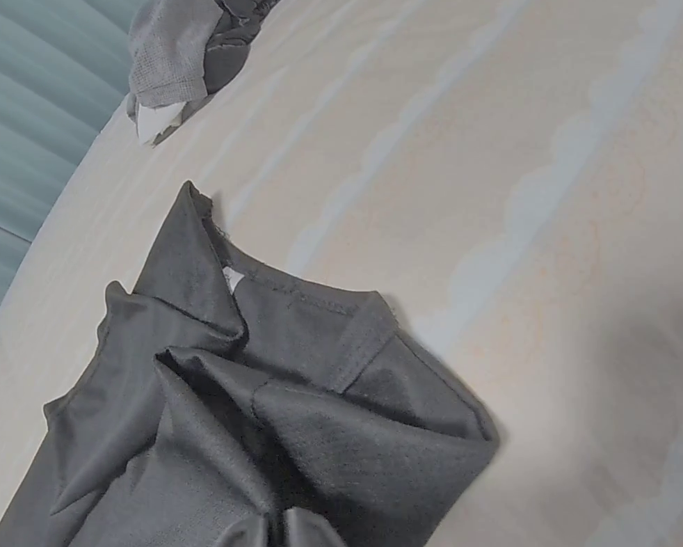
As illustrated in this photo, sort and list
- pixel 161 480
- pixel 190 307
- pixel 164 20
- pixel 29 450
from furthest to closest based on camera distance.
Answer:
pixel 164 20 → pixel 29 450 → pixel 190 307 → pixel 161 480

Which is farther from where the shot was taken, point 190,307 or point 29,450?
point 29,450

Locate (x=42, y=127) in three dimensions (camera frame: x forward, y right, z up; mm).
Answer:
(1115, -1156, 649)

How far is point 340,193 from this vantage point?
0.548ft

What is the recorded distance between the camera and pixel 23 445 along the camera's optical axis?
0.879 ft

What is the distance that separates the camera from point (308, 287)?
5.82 inches

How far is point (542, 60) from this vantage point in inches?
5.45

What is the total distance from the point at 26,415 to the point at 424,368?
1.492 ft

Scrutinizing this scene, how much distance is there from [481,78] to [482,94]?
0.012 metres

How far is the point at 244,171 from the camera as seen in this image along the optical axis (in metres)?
0.231

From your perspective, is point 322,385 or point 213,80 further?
point 213,80

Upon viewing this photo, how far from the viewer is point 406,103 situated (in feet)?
0.565

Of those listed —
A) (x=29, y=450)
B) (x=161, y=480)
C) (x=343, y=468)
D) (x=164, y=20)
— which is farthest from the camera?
(x=164, y=20)

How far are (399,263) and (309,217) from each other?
0.058 metres

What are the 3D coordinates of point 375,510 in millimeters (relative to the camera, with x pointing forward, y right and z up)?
(83, 11, -61)

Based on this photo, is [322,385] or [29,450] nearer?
[322,385]

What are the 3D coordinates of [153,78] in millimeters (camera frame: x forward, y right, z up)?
(322, -182, 209)

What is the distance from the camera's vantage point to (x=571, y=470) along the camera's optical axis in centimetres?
7.3

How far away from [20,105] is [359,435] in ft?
5.612

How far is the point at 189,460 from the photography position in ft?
0.376

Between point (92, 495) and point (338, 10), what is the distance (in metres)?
0.404

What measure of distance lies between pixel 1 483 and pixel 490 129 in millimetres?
586

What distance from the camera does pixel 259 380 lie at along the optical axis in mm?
110
